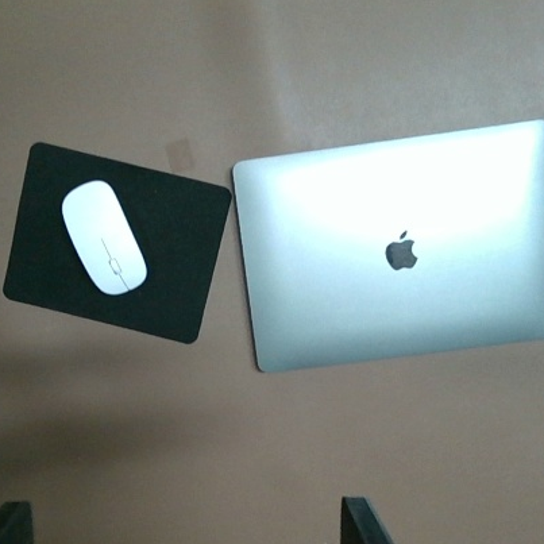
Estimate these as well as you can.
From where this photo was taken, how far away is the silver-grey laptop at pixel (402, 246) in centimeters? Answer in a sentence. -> It's roughly 50.6 centimeters from the lens.
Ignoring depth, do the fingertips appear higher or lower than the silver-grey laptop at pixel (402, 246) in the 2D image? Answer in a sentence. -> In the 2D image, the fingertips appear lower than the silver-grey laptop at pixel (402, 246).
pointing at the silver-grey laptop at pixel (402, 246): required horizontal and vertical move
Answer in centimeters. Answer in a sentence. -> Jog 18.4 centimeters to the right and 9.7 centimeters up.
